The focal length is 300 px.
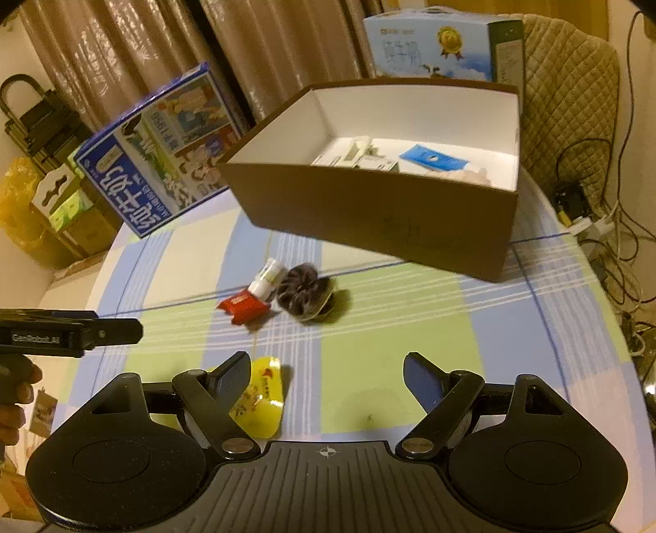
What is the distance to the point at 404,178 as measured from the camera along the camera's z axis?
230 millimetres

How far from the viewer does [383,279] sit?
32.4 cm

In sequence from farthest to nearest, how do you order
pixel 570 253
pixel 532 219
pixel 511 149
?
1. pixel 511 149
2. pixel 532 219
3. pixel 570 253

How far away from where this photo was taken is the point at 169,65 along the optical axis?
1.050 m

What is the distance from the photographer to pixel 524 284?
10.56 inches

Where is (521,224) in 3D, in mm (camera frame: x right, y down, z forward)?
(231, -71, 309)

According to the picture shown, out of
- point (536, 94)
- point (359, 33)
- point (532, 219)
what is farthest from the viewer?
point (359, 33)

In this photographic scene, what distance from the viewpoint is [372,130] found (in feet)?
1.545

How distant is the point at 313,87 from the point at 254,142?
16.3cm

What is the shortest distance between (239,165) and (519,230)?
13.17 inches

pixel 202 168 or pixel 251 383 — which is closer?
pixel 251 383

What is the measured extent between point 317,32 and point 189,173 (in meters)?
1.088

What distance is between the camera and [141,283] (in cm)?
44.5

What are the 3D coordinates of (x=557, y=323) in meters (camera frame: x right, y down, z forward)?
(0.221, 0.039, 0.233)

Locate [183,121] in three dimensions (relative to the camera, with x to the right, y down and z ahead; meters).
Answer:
(-0.227, -0.256, 0.397)

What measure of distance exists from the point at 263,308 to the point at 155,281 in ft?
0.773

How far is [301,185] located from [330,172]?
46 mm

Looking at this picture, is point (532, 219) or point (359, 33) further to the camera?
point (359, 33)

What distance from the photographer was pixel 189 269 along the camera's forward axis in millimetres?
427

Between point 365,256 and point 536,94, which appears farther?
point 536,94

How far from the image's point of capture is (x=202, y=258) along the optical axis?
430 millimetres

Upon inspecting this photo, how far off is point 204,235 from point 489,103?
474 mm

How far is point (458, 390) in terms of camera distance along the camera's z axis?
0.080 meters
